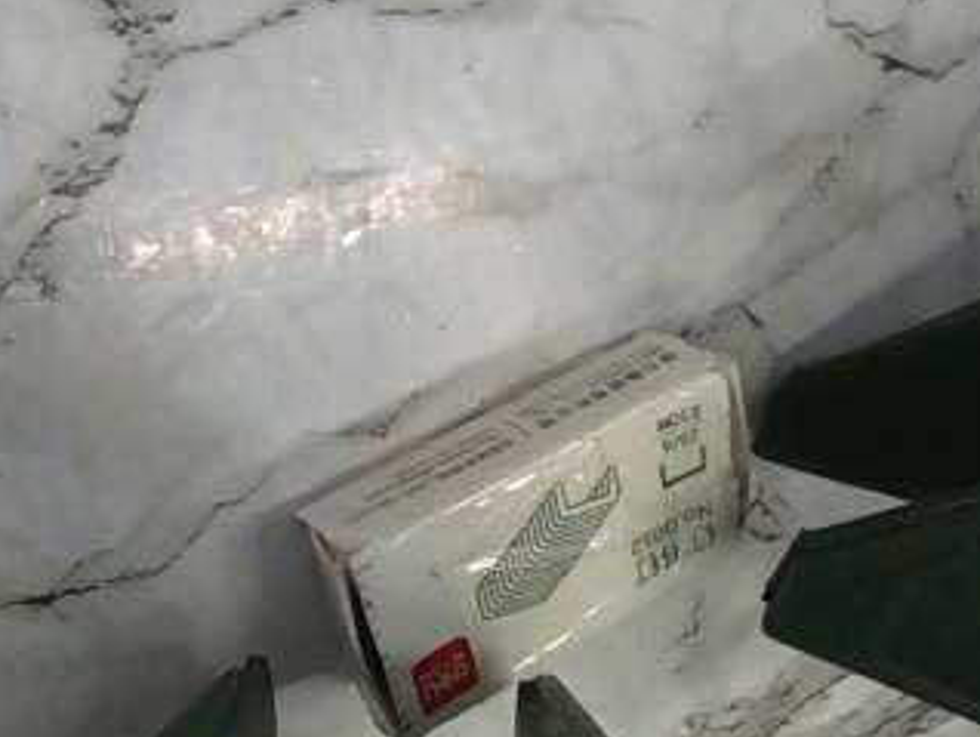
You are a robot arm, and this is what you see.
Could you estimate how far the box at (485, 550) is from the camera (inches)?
Roughly 5.6 inches.

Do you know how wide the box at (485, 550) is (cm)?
Roughly 3.2 centimeters.

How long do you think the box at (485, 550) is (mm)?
Roughly 58 millimeters.

